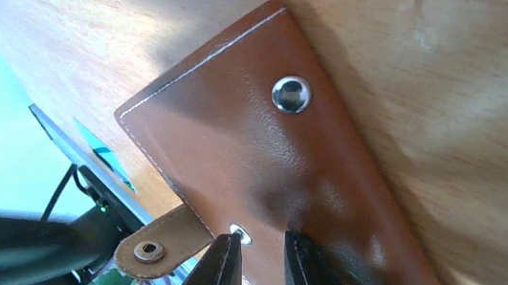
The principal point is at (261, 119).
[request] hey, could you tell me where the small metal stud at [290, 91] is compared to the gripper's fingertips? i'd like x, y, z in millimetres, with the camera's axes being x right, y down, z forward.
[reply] (5, -39, -26)
